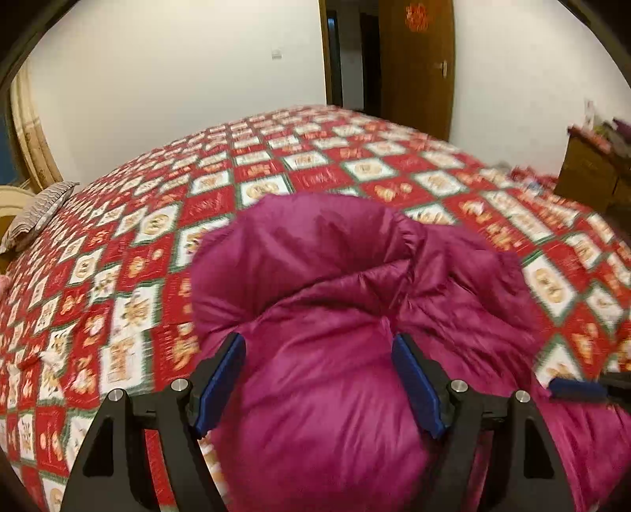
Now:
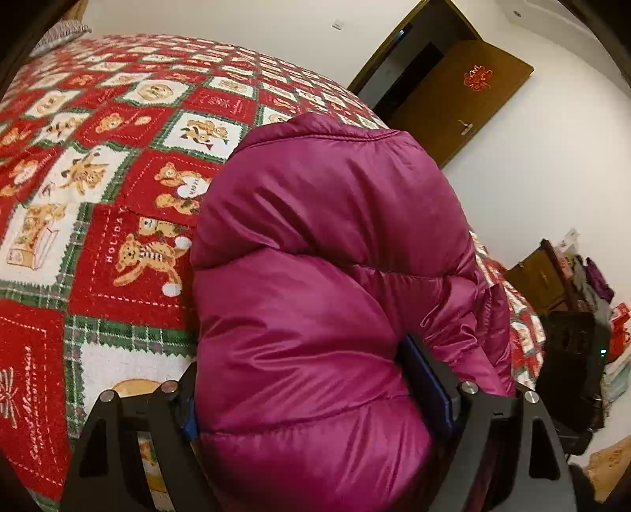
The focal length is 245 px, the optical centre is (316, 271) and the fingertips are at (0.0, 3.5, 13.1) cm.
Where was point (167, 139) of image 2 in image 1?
[178, 260]
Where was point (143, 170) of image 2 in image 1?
[170, 292]
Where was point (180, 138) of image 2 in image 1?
[186, 255]
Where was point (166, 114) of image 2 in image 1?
[170, 240]
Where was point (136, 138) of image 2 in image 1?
[158, 270]
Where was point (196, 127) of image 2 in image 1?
[194, 239]
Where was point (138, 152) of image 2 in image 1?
[163, 280]
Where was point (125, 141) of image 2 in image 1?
[151, 277]
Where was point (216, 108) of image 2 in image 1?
[203, 212]
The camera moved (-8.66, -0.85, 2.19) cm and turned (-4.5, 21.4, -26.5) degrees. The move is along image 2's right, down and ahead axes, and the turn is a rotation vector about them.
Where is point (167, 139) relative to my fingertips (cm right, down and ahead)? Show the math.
Same point in image 1: (178, 260)
Lens distortion: too large to triangulate
Depth ≈ 14.9 cm
Right of the camera ≈ -12.0 cm
Down from the camera ≈ -10.7 cm
Offset = (right, down, depth) - fingertips = (-12.0, -10.7, 14.9) - (0.0, 3.5, 13.1) = (-12.0, -14.2, 1.8) cm
Would the fingertips close on that exact spot? no
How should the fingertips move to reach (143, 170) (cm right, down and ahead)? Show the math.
Same point in image 1: (170, 292)
Lens distortion: noticeable, but triangulation still works here
With the camera's turn undone = (170, 292) rotated by (4.5, -21.4, 26.5) degrees = (16, 156)
Shift in x = 16 - 143 = -127 px
Pixels from centre = 16 - 316 = -300 px
Depth = (focal length * move right - pixels from centre * move ahead) / shift = (245 * (-8.66) - (-300) * 2.19) / (-127) = (-2121.7 - (-657)) / (-127) = -1464.7 / (-127) = 11.5 cm
Right of the camera ≈ -10.8 cm
Down from the camera ≈ -6.3 cm
Offset = (right, down, depth) - fingertips = (-10.8, -6.3, 11.5) - (0.0, 3.5, 13.1) = (-10.8, -9.8, -1.6) cm
Would the fingertips close on that exact spot? no
